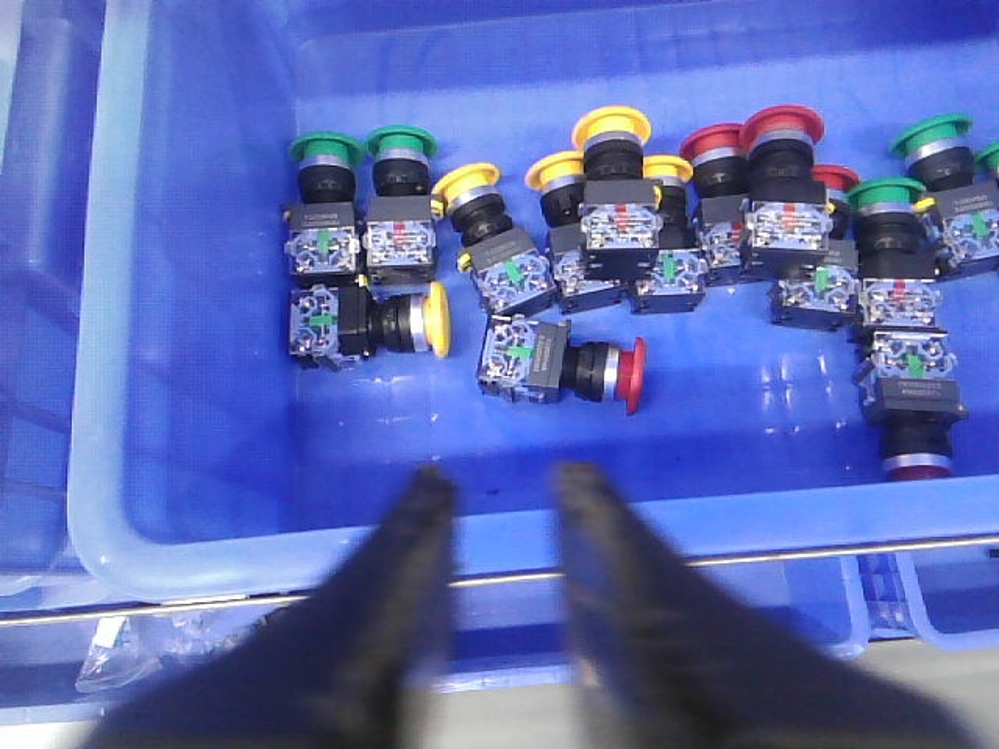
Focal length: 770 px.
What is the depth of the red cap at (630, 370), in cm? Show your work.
Physical size ~ 3.2 cm
Edges: (626, 412), (634, 344)
Apparent size = sqrt((634 - 626)**2 + (412 - 344)**2) = 68 px
Distance from the camera = focal length * physical size / apparent size = 770 * 3.2 / 68 = 36.2 cm
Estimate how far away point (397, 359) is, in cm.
38.3
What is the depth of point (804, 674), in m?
0.060
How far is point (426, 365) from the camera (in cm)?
38.2
